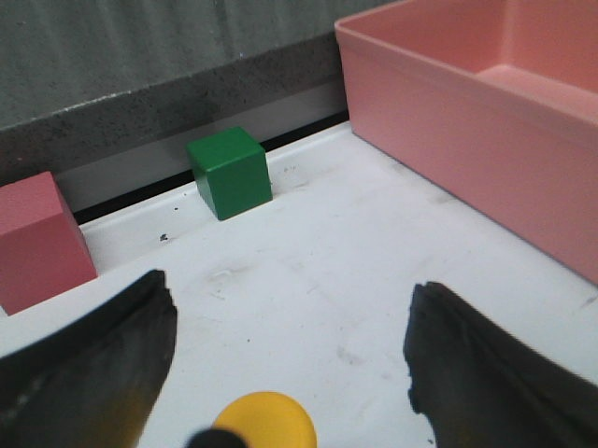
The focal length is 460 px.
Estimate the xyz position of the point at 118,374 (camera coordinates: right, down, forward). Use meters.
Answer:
(-0.033, 0.031, 0.084)

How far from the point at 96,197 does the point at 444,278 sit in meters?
0.278

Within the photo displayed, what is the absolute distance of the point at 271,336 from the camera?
27.3 cm

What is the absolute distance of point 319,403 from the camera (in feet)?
0.777

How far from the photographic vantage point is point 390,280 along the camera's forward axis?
0.975 feet

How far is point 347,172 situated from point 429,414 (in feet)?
1.019

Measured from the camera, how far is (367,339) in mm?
264

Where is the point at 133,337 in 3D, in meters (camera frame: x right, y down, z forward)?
(-0.032, 0.026, 0.089)

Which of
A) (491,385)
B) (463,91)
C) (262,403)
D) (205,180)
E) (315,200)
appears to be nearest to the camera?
(491,385)

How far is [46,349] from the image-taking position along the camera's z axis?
74 mm

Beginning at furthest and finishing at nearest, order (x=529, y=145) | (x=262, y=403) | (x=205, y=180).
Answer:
1. (x=205, y=180)
2. (x=529, y=145)
3. (x=262, y=403)

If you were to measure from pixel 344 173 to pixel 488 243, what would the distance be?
134mm

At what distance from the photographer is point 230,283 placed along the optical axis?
0.310 m

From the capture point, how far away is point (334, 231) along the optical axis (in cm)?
33.9

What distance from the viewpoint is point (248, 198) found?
1.195ft

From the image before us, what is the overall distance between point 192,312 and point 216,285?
0.081ft

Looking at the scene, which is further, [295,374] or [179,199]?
[179,199]

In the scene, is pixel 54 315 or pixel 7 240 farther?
pixel 54 315

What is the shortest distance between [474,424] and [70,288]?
30.8 centimetres

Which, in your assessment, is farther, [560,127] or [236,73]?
[236,73]

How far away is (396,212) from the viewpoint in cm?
34.8

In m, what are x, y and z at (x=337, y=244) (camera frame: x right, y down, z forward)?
(0.027, 0.029, 0.329)

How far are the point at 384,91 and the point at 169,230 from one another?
20.3 cm
